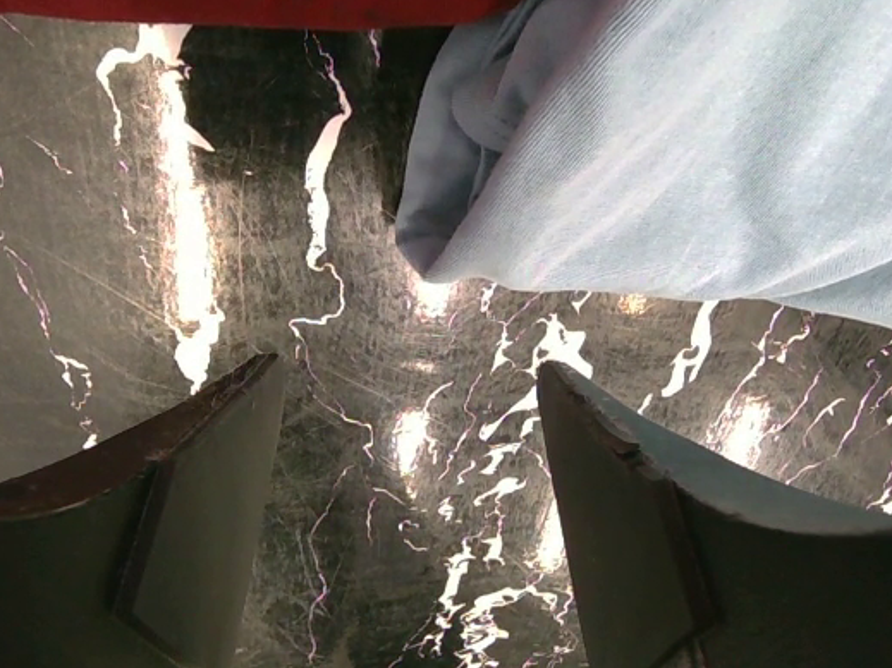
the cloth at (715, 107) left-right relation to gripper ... right
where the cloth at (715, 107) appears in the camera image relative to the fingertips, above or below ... above
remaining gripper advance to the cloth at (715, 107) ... 4.9 cm
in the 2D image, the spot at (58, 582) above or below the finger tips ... below
